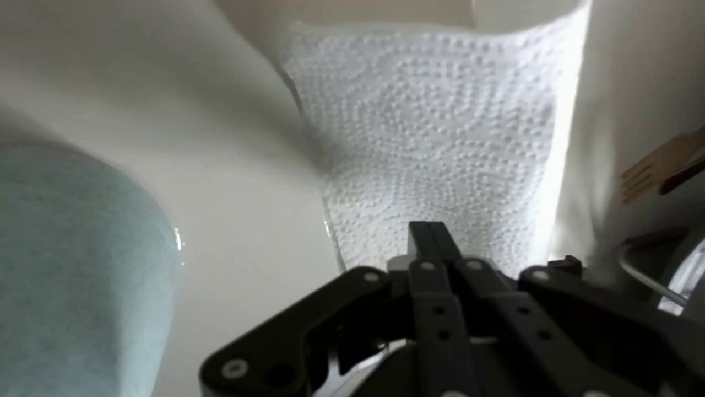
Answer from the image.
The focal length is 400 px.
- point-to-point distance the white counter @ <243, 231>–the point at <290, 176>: 32 mm
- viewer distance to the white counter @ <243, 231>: 173 mm
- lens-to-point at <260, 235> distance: 177 mm
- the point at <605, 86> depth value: 204 mm
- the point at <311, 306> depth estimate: 106 mm
